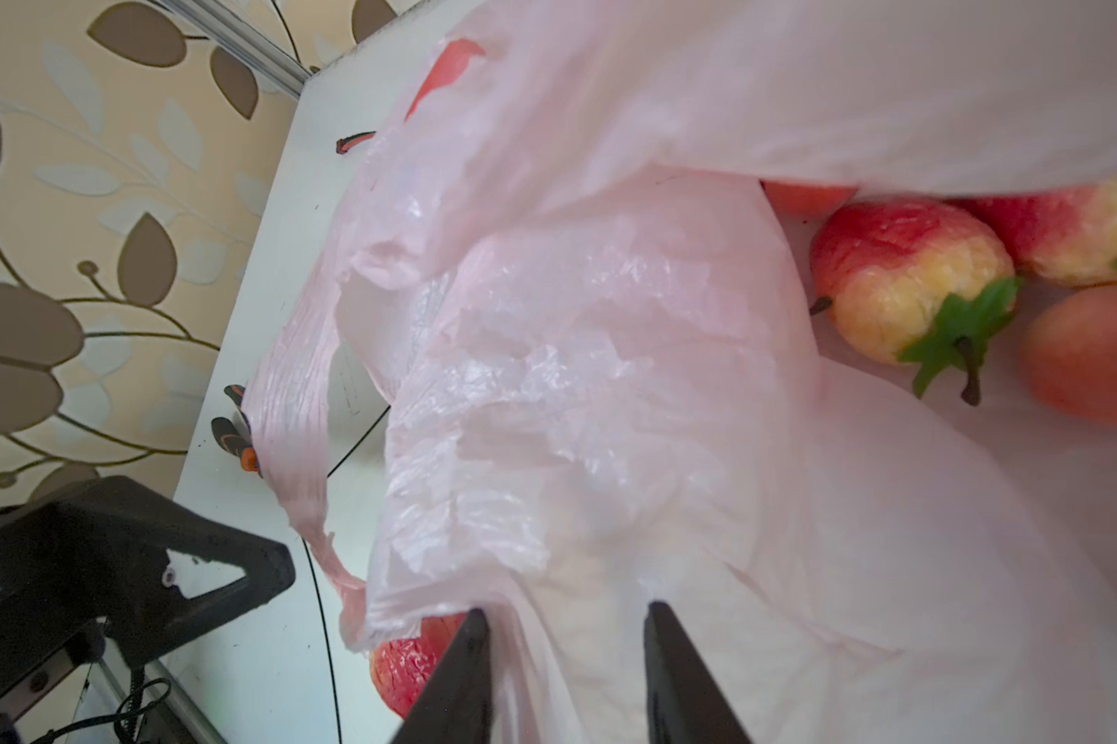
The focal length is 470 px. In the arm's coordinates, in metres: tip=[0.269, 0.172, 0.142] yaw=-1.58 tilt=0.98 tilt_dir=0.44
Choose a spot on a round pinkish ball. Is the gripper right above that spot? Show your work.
Round pinkish ball: at (1114, 360)
Going straight down, the gripper lands at: (736, 591)
Gap right in the image ≈ 0.127 m
Gap up in the image ≈ 0.064 m
Image right, in the arm's axes = (cos(yaw), sin(yaw)) = (cos(-1.58), sin(-1.58)) = (-0.009, -1.000)
Image up, in the arm's axes = (-sin(yaw), cos(yaw)) = (1.000, -0.009)
Move = gap right × image right + gap up × image up = 0.127 × (-0.009, -1.000) + 0.064 × (1.000, -0.009) = (0.063, -0.128) m
Goal = tip + move = (0.269, 0.172) + (0.063, -0.128) = (0.332, 0.044) m
Length of the move = √(0.063² + (-0.128)²) = 0.143 m
Lined up (within 0.02 m)? 0.143 ≥ 0.02, so no
